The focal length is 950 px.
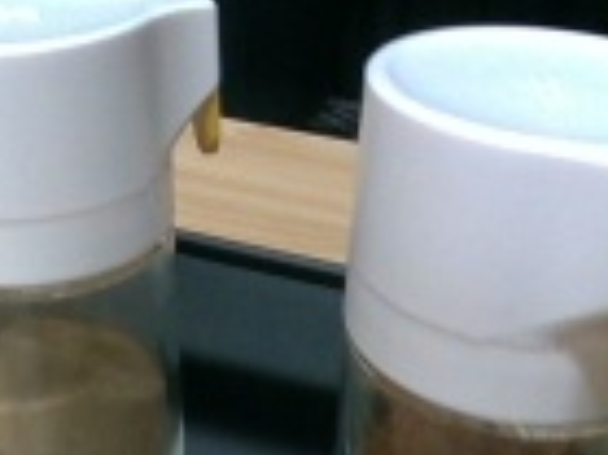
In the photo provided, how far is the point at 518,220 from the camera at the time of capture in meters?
0.138

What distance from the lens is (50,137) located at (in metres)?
0.174

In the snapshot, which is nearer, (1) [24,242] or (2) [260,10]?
(1) [24,242]

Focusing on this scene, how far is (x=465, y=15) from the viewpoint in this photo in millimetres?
2011

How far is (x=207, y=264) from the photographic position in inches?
13.96

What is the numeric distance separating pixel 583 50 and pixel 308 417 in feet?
0.487

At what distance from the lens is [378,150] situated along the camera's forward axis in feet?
0.500

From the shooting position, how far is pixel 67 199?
0.590 feet

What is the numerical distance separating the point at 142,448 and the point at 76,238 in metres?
0.063

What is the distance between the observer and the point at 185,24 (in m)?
0.189

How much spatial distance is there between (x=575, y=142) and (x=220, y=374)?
184 millimetres

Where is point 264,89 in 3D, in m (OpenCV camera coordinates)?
(-0.074, -0.252, 1.777)

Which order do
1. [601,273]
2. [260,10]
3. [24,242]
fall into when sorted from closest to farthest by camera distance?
1. [601,273]
2. [24,242]
3. [260,10]

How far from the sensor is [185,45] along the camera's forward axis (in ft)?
0.627

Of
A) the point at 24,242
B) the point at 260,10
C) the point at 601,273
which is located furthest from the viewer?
the point at 260,10

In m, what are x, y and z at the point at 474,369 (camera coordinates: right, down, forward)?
(0.027, 0.023, 0.151)

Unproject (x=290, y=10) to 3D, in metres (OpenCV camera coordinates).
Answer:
(-0.026, -0.398, 1.789)

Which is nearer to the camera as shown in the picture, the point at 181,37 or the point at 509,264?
the point at 509,264

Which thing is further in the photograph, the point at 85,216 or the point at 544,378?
the point at 85,216

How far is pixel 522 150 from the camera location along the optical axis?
0.442 feet

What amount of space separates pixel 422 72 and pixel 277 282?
0.644 ft

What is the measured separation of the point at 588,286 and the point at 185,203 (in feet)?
1.016
